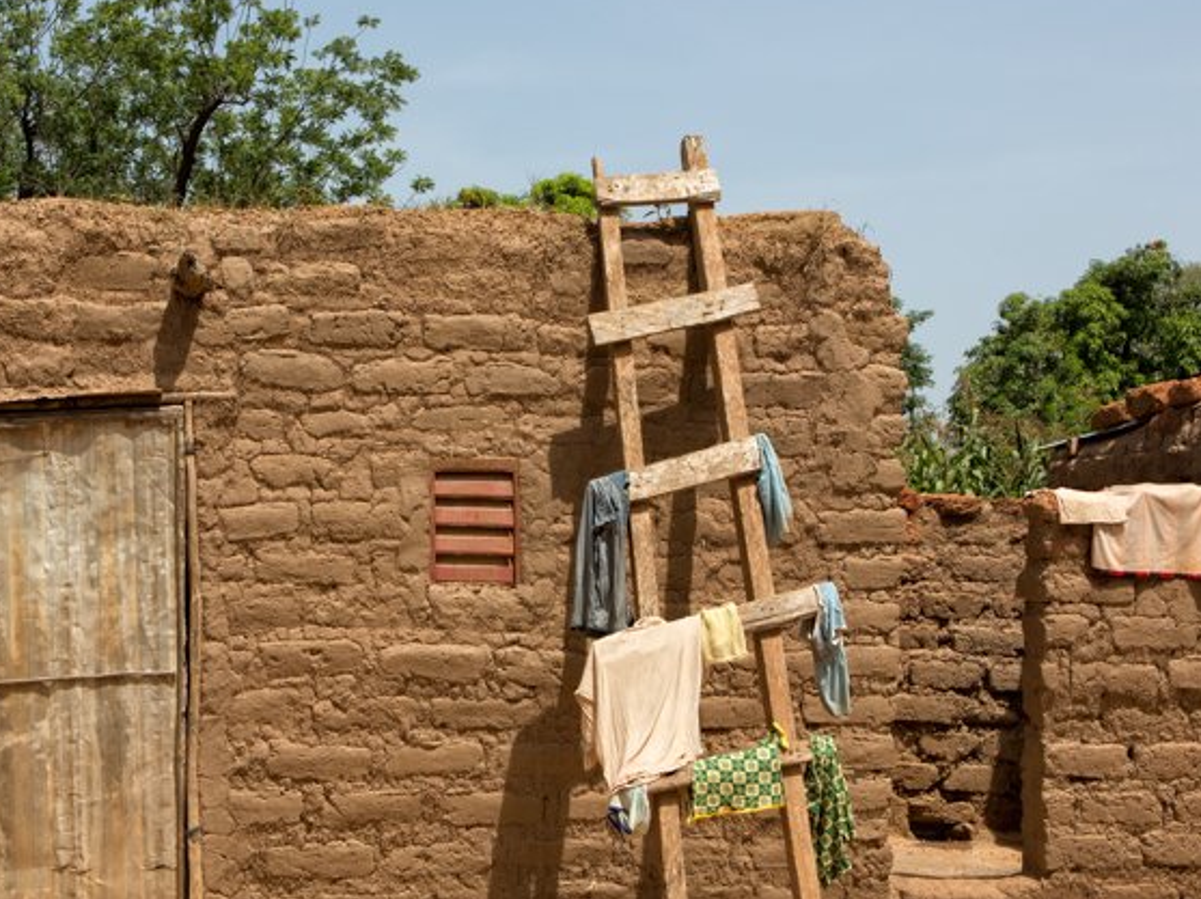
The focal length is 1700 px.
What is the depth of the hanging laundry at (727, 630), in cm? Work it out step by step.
Edges: (716, 605), (728, 664)
True span: about 23.9 cm
Apparent span = sqrt((728 - 716)^2 + (664 - 605)^2) = 60 px
Distance = focal length * true span / apparent span = 1700 * 23.9 / 60 = 677.2 cm
